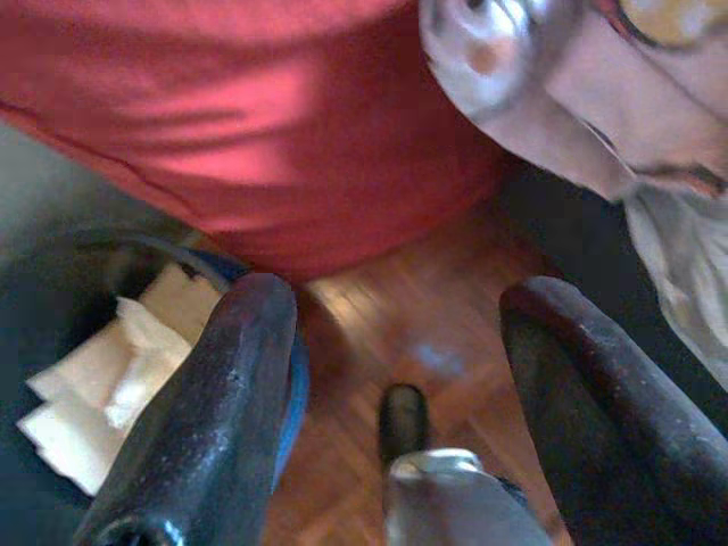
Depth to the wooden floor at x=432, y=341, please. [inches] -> 26 in.
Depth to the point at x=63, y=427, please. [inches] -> 19 in.
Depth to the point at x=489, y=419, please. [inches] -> 25 in.
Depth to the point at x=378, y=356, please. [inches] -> 26 in.
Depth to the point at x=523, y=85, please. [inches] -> 11 in.
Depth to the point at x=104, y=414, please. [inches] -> 21 in.
